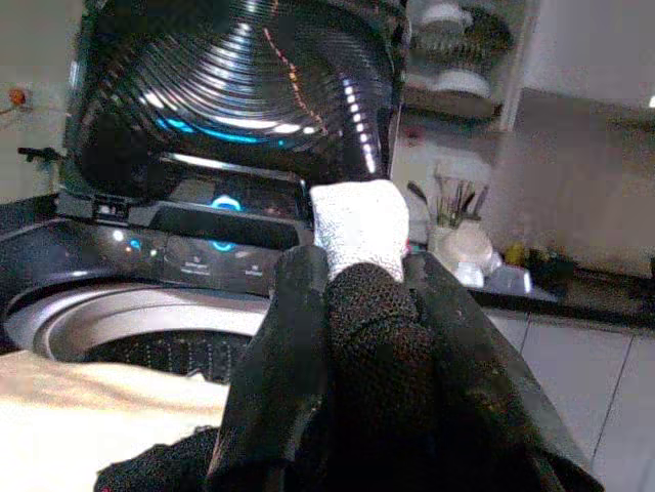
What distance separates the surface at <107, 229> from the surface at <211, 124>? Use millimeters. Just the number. 197
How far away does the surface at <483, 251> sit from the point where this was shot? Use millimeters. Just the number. 1143
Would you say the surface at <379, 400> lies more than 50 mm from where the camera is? Yes.
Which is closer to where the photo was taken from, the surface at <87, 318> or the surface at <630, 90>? surface at <87, 318>
